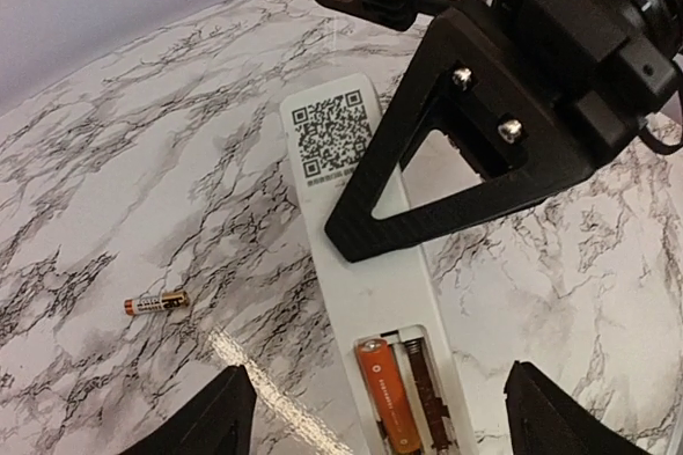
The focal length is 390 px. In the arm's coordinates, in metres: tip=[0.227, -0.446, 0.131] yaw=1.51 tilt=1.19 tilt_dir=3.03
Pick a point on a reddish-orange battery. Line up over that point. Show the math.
Reddish-orange battery: at (376, 361)
Spot straight below the gripper: (369, 408)
Gap right in the picture ≈ 0.001 m
Gap up in the picture ≈ 0.013 m
Picture right, in the arm's axes = (cos(yaw), sin(yaw)) = (cos(1.51), sin(1.51)) = (0.061, 0.998)
Picture up, in the arm's axes = (-sin(yaw), cos(yaw)) = (-0.998, 0.061)
Move = gap right · picture right + gap up · picture up = 0.001 · (0.061, 0.998) + 0.013 · (-0.998, 0.061) = (-0.013, 0.002) m
New position = tip + move = (0.227, -0.446) + (-0.013, 0.002) = (0.214, -0.444) m
Length of the move = √((-0.013)² + 0.002²) = 0.013 m
Already lined up (within 0.02 m)? 0.013 < 0.02, so yes
